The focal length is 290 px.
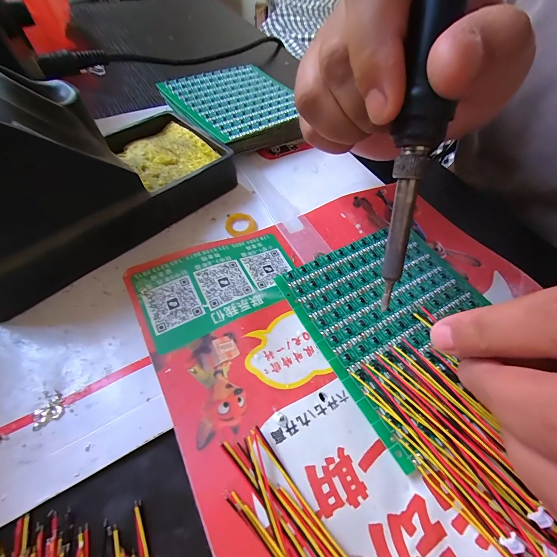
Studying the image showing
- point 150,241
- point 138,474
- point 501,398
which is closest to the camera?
point 501,398

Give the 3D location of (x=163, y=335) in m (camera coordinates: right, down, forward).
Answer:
(-0.053, 0.026, 0.135)

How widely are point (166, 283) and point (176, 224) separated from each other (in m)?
0.050

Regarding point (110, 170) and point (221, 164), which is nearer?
point (110, 170)

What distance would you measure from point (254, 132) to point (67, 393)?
7.37 inches

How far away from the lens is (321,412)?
121 millimetres

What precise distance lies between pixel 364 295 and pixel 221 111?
0.175 metres

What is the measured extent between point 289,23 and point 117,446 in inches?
48.23

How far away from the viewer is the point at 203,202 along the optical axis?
0.629 ft

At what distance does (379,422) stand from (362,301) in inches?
2.23

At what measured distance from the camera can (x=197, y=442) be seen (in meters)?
0.113

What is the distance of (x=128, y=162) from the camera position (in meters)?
0.186

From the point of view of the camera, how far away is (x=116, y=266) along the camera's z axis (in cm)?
16.1

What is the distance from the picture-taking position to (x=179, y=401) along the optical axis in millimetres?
122

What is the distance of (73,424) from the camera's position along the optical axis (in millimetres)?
117

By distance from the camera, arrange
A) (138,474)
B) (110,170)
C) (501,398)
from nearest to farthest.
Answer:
(501,398) → (138,474) → (110,170)

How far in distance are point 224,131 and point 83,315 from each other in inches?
5.75

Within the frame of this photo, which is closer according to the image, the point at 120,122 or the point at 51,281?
the point at 51,281

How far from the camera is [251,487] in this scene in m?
0.103

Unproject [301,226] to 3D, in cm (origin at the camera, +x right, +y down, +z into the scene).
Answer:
(1.5, -3.2, 18.3)

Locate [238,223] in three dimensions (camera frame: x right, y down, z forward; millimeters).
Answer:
(-25, -35, 184)

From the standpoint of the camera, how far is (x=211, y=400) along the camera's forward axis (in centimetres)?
12.2

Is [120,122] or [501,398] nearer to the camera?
[501,398]
